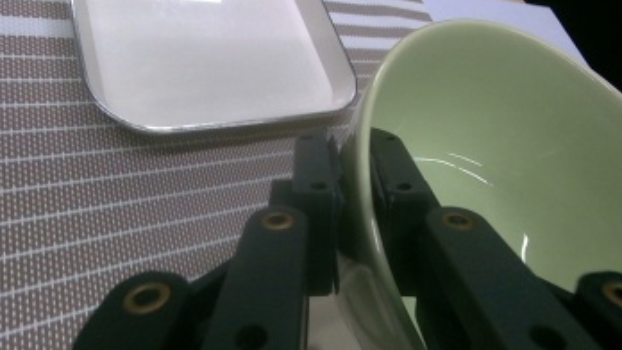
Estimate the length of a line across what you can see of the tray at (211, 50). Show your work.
Real size ≈ 15.1 cm
Edges: (75, 31), (322, 5)
Size in the image = √((322 - 75)² + (31 - 5)²) = 248 px
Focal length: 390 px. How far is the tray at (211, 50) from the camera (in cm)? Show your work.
Depth = focal length · real size / size in the image = 390 · 15.1 / 248 = 23.7 cm
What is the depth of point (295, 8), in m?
0.275
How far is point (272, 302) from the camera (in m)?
0.052
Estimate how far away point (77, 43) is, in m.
0.175
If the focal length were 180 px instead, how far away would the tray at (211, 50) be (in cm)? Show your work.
Depth = focal length · real size / size in the image = 180 · 15.1 / 248 = 11.0 cm
